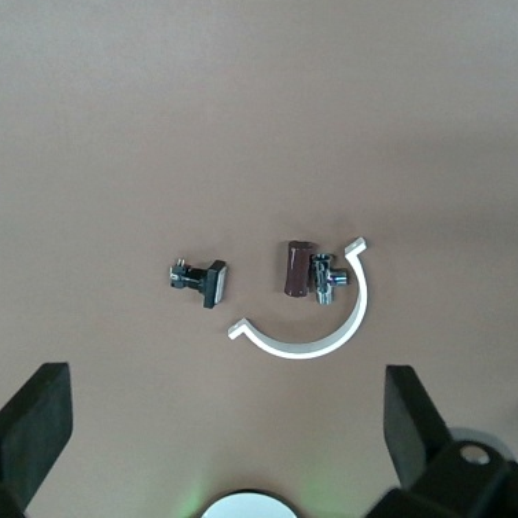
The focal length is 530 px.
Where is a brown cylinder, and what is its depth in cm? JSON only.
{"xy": [301, 250], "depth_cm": 61.2}
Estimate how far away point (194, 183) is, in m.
0.626
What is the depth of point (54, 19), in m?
0.593
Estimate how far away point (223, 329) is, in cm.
66.4
